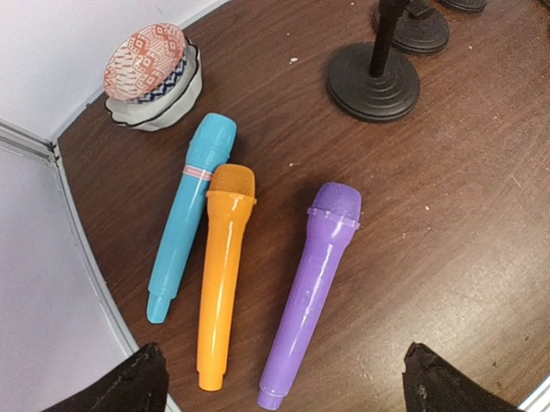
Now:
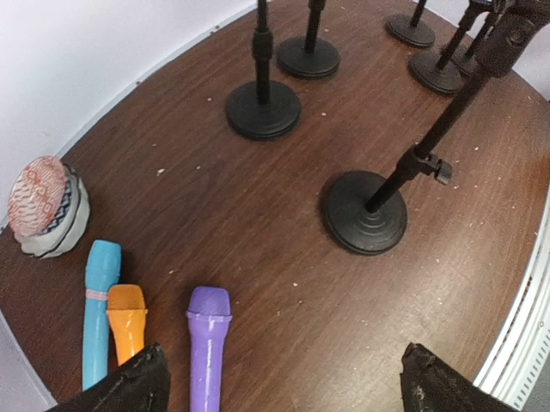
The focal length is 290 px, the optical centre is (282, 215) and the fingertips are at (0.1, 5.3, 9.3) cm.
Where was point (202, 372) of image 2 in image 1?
[311, 282]
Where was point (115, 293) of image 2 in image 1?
[224, 173]
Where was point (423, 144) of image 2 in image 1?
out of view
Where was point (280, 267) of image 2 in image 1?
[415, 185]
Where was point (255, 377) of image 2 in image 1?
[361, 303]
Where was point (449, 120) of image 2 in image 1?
out of view
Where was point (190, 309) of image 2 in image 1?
[316, 205]
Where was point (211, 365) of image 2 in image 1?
[324, 276]
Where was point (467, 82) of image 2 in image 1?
out of view
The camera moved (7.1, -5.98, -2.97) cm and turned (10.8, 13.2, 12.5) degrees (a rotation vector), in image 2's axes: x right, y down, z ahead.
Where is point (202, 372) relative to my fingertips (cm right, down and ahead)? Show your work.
In image 1: (311, 282)
Lens distortion: too large to triangulate
Depth ≈ 26.6 cm
Right of the camera ≈ -8.4 cm
Down from the camera ≈ 16.5 cm
From the fingertips = (right, down, depth) - fingertips = (-8.4, 16.5, 26.6) - (0.1, 5.3, 9.3) = (-8.5, 11.2, 17.3) cm
Would the fingertips close on that exact spot? no
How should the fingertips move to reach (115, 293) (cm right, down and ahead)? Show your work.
In image 1: (224, 173)
Lens distortion: too large to triangulate
Depth ≈ 28.1 cm
Right of the camera ≈ -18.8 cm
Down from the camera ≈ 8.9 cm
From the fingertips = (right, down, depth) - fingertips = (-18.8, 8.9, 28.1) - (0.1, 5.3, 9.3) = (-18.9, 3.6, 18.8) cm
Would the fingertips close on that exact spot? no
